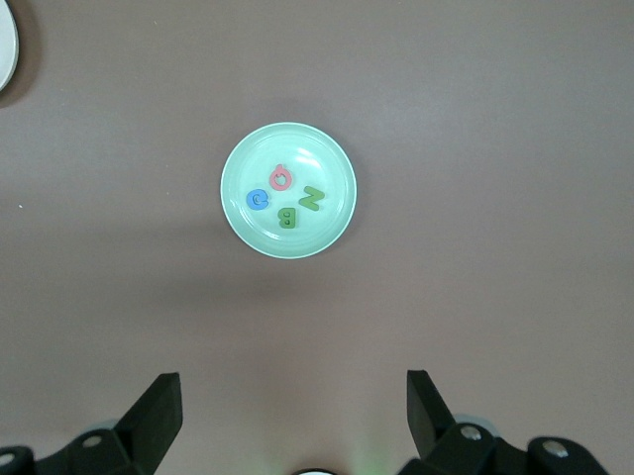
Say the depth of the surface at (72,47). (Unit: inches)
Judging by eye, the surface at (72,47) is 21.7 inches from the camera.
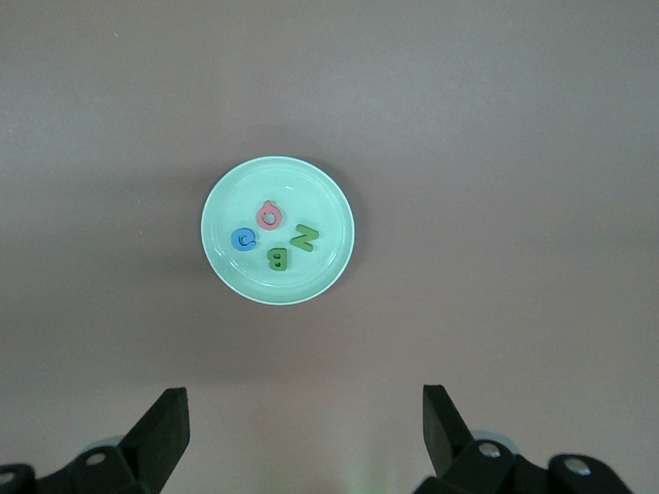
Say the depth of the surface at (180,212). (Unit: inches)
Judging by eye, the surface at (180,212) is 20.9 inches from the camera.
